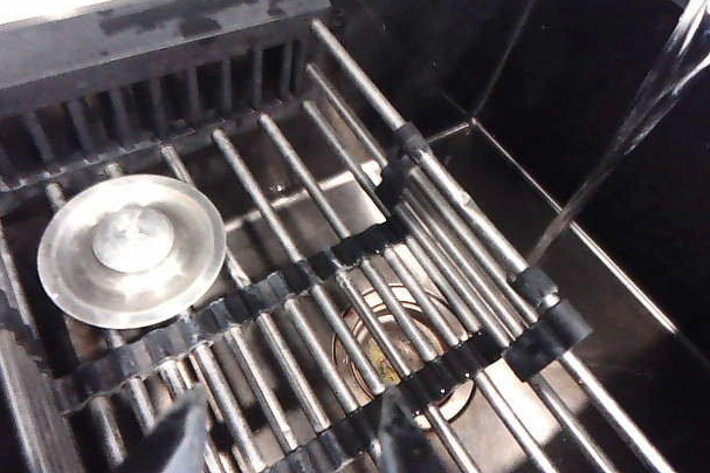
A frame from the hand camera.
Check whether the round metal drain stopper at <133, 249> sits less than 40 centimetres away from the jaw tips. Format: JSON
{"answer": true}
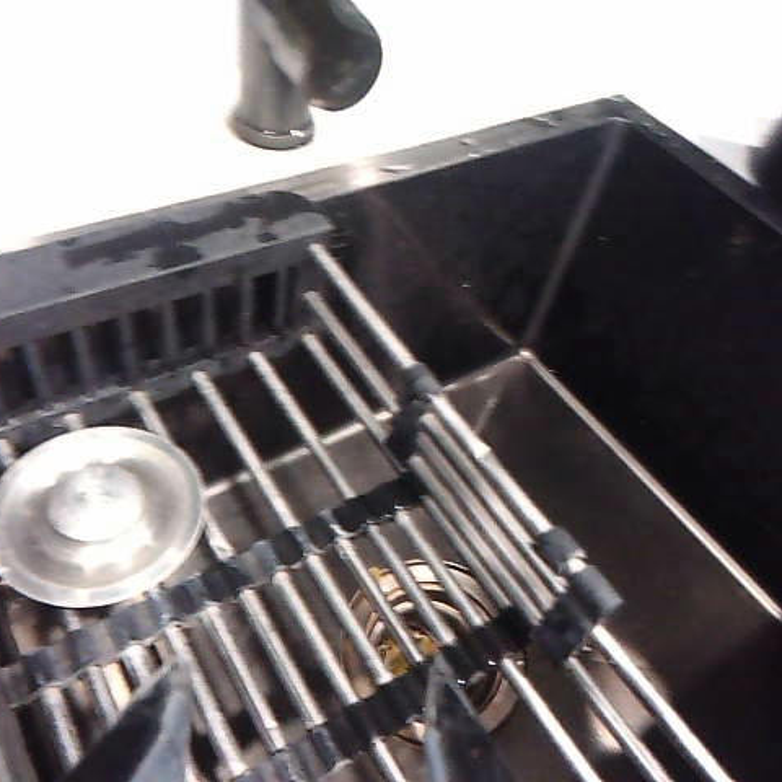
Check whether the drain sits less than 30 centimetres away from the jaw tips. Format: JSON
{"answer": false}
